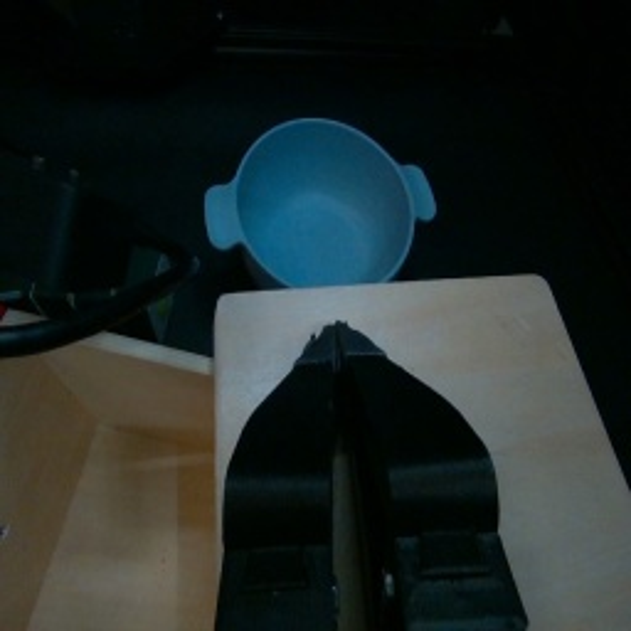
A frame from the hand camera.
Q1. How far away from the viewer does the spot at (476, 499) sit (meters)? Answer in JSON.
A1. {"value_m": 0.071}

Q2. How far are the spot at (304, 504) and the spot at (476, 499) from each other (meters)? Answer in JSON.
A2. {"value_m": 0.032}

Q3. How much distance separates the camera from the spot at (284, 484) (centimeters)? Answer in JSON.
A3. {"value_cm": 7.2}

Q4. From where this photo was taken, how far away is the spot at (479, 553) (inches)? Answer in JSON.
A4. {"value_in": 2.8}

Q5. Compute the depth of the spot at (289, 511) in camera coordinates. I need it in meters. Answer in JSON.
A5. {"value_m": 0.071}

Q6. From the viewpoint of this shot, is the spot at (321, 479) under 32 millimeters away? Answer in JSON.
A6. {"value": false}

